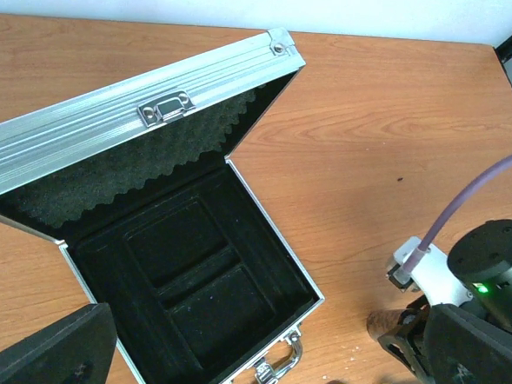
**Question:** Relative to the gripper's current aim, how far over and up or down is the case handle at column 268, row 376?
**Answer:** Left 2 millimetres / down 252 millimetres.

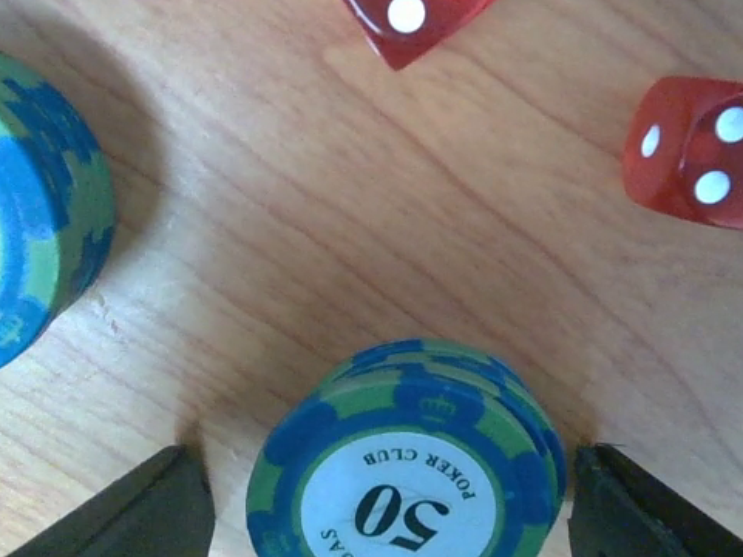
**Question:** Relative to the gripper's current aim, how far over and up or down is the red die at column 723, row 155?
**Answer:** Right 36 millimetres / up 54 millimetres.

